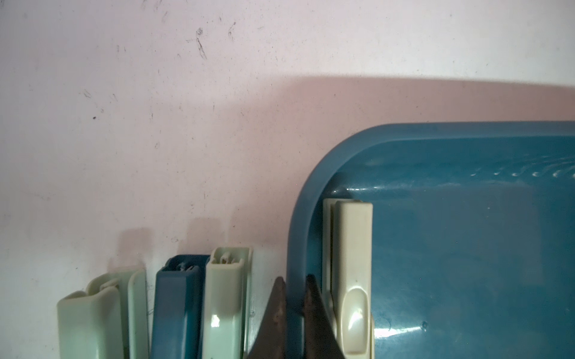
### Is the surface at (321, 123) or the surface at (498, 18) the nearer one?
The surface at (321, 123).

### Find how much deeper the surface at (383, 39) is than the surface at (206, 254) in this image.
0.027 m.

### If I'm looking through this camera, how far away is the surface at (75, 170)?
0.137 m.

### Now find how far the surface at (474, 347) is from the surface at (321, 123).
0.201 m.

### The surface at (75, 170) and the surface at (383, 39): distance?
0.251 m.

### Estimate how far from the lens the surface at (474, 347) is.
0.154 m.

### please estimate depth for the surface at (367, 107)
0.162 m.

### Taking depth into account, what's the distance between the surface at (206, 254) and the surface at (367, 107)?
0.161 m.

